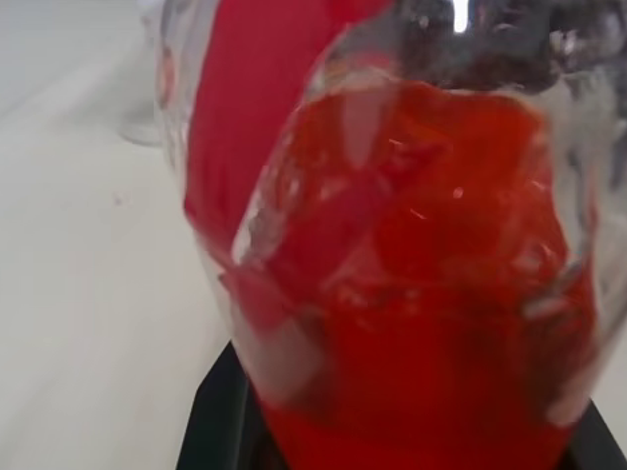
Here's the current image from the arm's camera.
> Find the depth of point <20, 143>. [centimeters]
31.3 centimeters
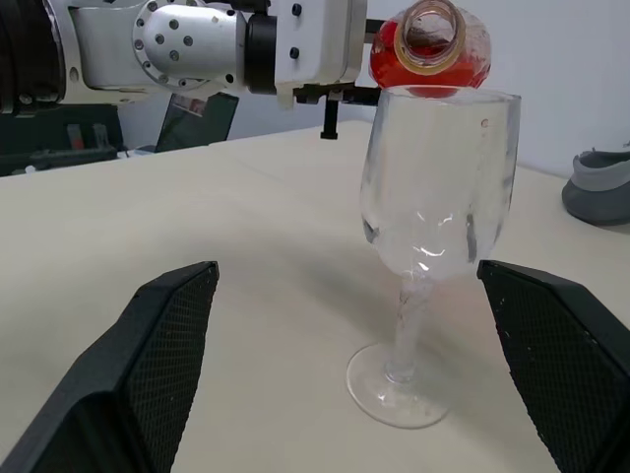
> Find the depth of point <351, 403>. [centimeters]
23.5 centimeters
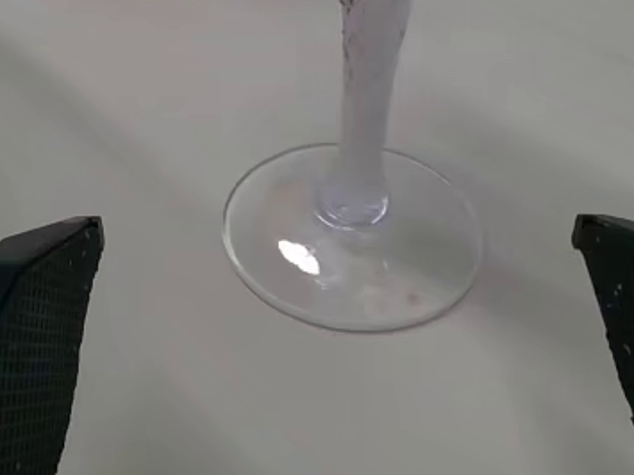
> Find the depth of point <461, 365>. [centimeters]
16.5 centimeters
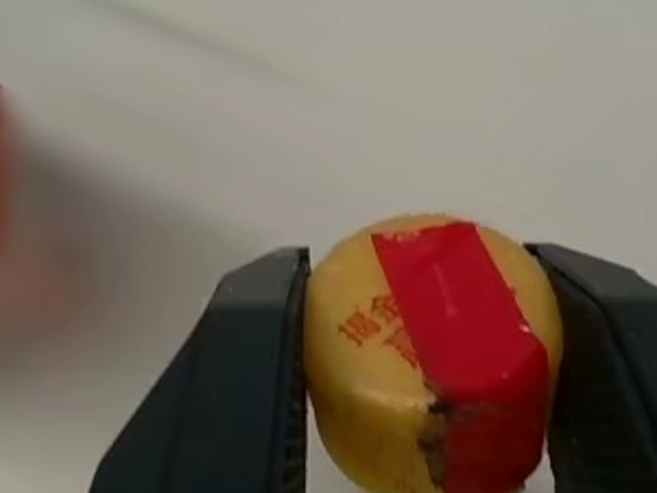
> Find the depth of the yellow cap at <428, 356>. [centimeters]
7.8 centimeters
